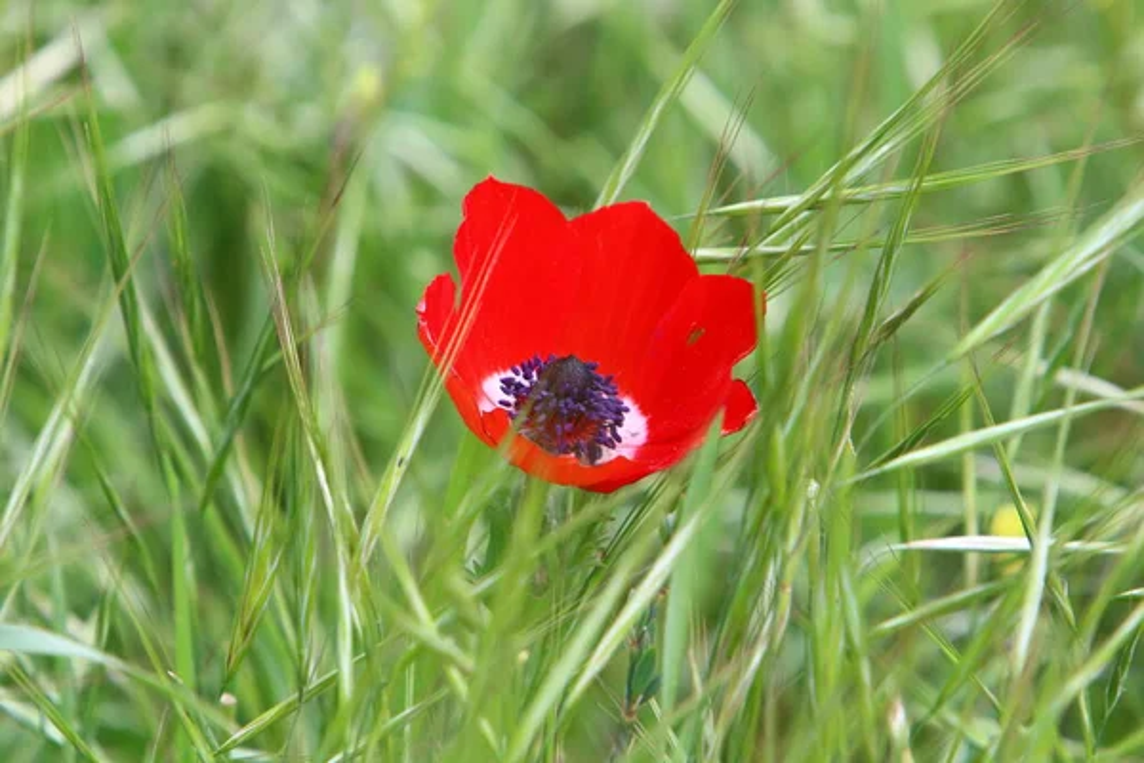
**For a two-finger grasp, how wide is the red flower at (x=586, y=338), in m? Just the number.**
0.050

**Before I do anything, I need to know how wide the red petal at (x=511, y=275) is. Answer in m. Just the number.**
0.017

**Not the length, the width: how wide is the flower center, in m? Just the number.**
0.019

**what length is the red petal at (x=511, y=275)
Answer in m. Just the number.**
0.027

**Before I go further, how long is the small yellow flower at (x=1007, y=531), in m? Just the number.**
0.012

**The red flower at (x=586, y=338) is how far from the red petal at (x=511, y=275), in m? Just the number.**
0.018

